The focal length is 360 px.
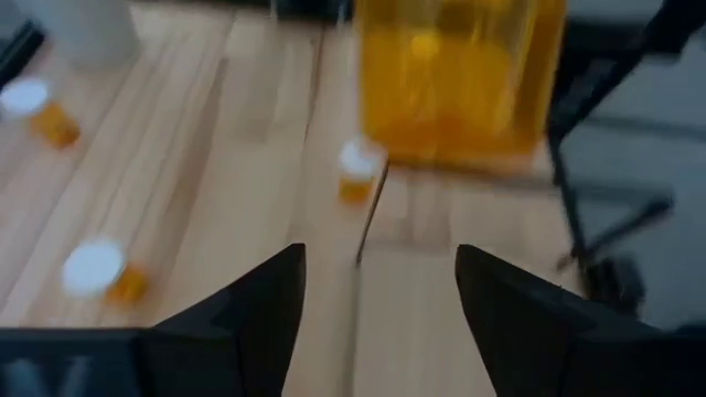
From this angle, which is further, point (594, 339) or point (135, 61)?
point (135, 61)

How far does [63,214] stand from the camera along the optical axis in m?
0.384

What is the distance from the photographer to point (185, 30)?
0.547m

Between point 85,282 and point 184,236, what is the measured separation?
0.106m

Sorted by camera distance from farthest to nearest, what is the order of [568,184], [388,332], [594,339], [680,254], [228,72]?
1. [680,254]
2. [228,72]
3. [568,184]
4. [388,332]
5. [594,339]

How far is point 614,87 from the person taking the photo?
0.666 m

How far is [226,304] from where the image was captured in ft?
0.219

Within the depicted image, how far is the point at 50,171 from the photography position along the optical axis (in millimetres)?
408

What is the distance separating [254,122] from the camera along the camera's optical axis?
471 mm

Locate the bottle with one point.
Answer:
(458, 76)

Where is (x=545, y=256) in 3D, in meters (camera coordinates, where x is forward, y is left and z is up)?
(0.416, -0.222, -0.064)

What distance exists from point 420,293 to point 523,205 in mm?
203

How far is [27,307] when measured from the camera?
0.336 metres

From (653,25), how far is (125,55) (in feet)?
2.790

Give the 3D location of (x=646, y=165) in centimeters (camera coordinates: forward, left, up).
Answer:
(158.3, -130.7, 16.0)

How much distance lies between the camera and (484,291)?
0.291ft

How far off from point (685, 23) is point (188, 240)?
808 mm

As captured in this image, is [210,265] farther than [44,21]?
No
